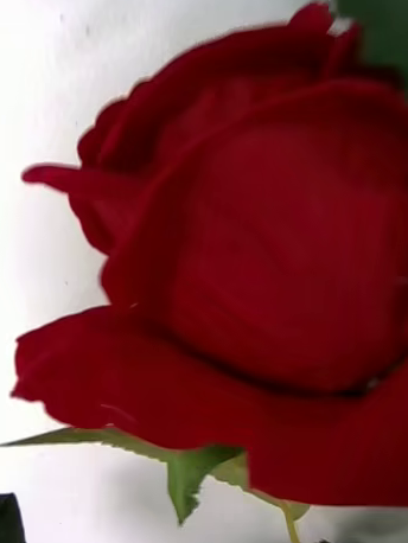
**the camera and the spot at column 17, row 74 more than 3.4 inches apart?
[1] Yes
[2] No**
1

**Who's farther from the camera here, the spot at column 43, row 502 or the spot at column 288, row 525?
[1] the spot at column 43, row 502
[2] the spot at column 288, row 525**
1

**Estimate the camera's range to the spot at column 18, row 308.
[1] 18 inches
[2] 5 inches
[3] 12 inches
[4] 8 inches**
2

